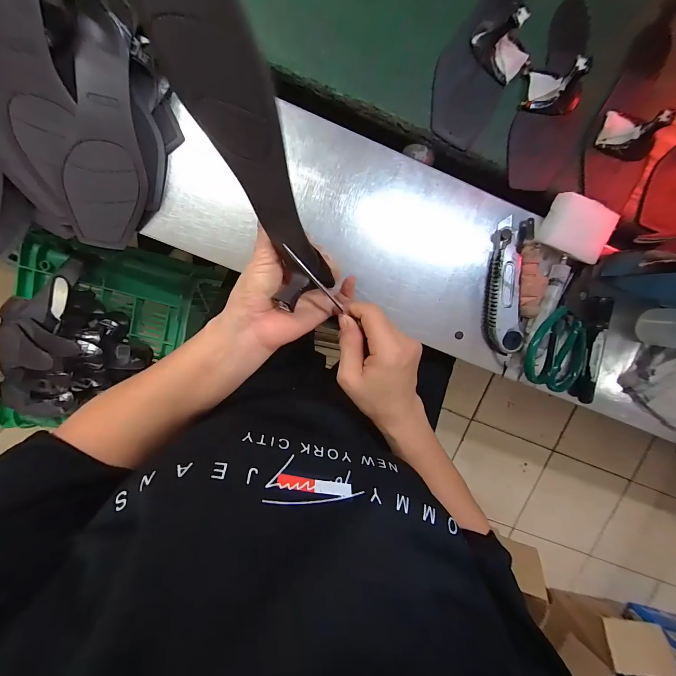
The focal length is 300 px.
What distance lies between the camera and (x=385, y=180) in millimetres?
355

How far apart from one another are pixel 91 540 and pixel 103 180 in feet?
1.09

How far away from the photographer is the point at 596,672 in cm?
105.4

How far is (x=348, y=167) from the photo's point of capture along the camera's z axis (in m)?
0.35

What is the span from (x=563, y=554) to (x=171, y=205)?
6.509 feet

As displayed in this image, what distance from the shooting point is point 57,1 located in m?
0.28

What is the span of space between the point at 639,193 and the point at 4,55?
2.282 ft

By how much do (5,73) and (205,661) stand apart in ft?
1.54

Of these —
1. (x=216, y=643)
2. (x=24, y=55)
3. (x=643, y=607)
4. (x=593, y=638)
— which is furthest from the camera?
(x=643, y=607)

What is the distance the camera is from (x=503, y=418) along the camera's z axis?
1.34 m

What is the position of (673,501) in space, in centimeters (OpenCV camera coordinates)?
(134.9, 66.0, 119.4)

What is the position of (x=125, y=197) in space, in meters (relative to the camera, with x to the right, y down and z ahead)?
(-0.230, -0.152, 0.322)

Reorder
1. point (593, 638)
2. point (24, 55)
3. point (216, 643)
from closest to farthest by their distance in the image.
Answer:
point (216, 643), point (24, 55), point (593, 638)

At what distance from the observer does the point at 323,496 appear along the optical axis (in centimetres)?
21.0

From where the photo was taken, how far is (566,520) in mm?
1324

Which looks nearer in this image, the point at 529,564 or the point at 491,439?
the point at 529,564

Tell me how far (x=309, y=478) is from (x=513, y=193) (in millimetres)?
408

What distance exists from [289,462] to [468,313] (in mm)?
288

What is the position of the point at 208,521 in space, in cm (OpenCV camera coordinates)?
(-7.6, 10.7, 17.4)

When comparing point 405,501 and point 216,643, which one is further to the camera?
point 405,501

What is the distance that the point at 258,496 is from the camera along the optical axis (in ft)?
0.64

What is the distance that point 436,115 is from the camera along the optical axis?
0.36 meters

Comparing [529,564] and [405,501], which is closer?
[405,501]
